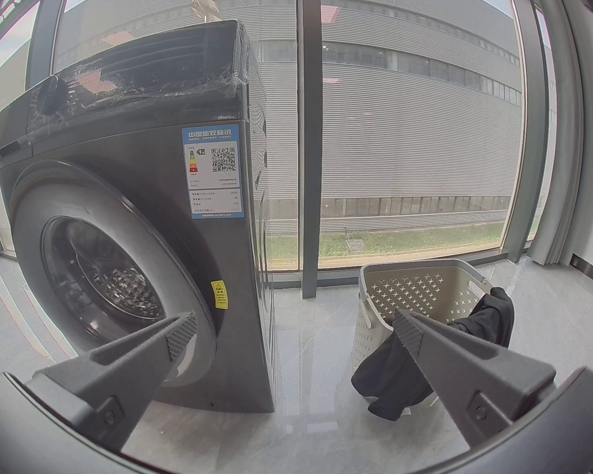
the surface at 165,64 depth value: 0.157 meters
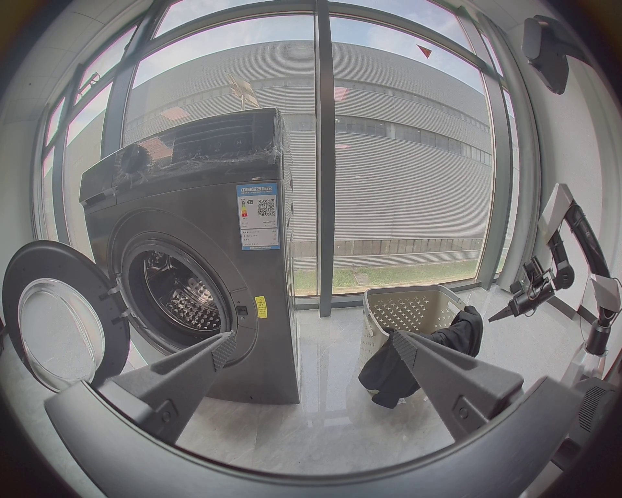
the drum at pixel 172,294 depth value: 0.446 meters
